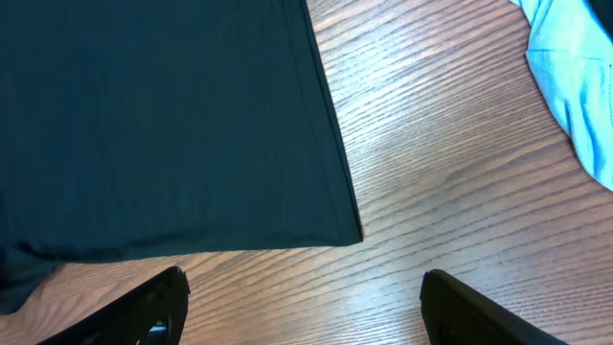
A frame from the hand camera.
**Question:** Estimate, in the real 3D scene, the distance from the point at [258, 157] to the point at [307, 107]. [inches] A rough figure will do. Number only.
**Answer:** 3

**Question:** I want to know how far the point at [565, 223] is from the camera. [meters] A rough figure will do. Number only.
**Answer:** 0.24

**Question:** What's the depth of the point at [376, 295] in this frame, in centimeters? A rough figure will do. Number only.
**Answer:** 29

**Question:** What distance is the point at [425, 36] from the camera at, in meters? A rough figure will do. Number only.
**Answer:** 0.25

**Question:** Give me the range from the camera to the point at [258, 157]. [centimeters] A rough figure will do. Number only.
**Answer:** 31

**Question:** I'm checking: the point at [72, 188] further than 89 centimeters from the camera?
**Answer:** no

